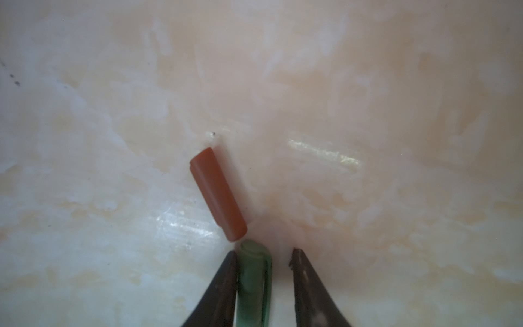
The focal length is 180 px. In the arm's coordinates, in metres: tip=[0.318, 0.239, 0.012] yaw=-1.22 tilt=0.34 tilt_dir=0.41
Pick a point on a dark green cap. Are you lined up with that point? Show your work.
Dark green cap: at (253, 277)
Spot straight below the gripper: (263, 262)
Gap right in the picture ≈ -0.005 m
Gap up in the picture ≈ -0.004 m
Picture right, in the arm's axes = (cos(yaw), sin(yaw)) = (cos(-1.22), sin(-1.22)) = (0.344, -0.939)
Picture up, in the arm's axes = (-sin(yaw), cos(yaw)) = (0.939, 0.344)
Move = gap right × picture right + gap up × picture up = -0.005 × (0.344, -0.939) + (-0.004) × (0.939, 0.344) = (-0.005, 0.003) m
Goal = tip + move = (0.318, 0.239) + (-0.005, 0.003) = (0.313, 0.242) m
Distance to move = √((-0.005)² + 0.003²) = 0.006 m
Lined up (within 0.02 m)? 0.006 < 0.02, so yes
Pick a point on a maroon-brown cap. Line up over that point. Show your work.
Maroon-brown cap: at (217, 195)
Spot straight below the gripper: (263, 262)
Gap right in the picture ≈ -0.022 m
Gap up in the picture ≈ 0.035 m
Picture right, in the arm's axes = (cos(yaw), sin(yaw)) = (cos(-1.22), sin(-1.22)) = (0.344, -0.939)
Picture up, in the arm's axes = (-sin(yaw), cos(yaw)) = (0.939, 0.344)
Move = gap right × picture right + gap up × picture up = -0.022 × (0.344, -0.939) + 0.035 × (0.939, 0.344) = (0.025, 0.033) m
Goal = tip + move = (0.318, 0.239) + (0.025, 0.033) = (0.343, 0.272) m
Distance to move = √(0.025² + 0.033²) = 0.041 m
Lined up before moving (within 0.02 m)? 0.041 ≥ 0.02, so no
